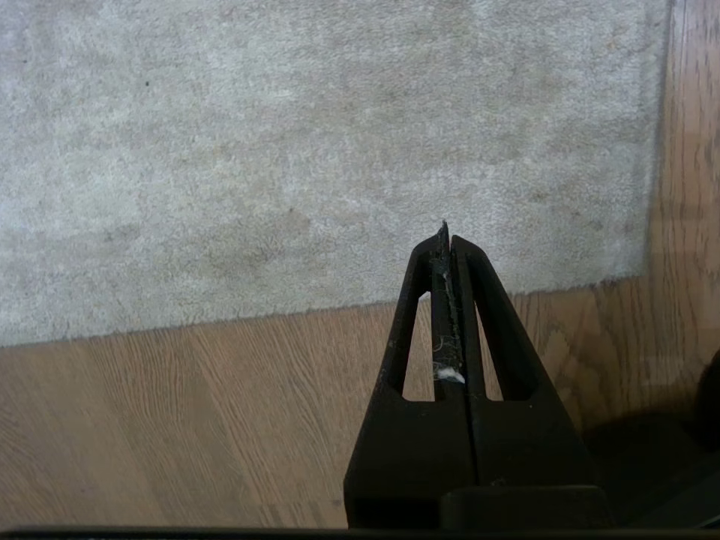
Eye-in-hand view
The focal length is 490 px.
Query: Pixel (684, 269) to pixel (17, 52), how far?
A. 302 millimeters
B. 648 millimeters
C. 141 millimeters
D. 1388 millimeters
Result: B
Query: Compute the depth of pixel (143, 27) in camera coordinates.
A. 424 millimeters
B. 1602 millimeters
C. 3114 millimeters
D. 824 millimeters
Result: A
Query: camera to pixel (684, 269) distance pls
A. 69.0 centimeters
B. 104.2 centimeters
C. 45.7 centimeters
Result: C
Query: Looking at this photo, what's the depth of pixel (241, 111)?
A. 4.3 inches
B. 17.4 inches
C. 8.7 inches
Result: B
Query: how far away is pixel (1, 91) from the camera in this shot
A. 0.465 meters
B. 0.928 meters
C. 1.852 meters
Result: A
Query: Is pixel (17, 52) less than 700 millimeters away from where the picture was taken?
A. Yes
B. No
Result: A
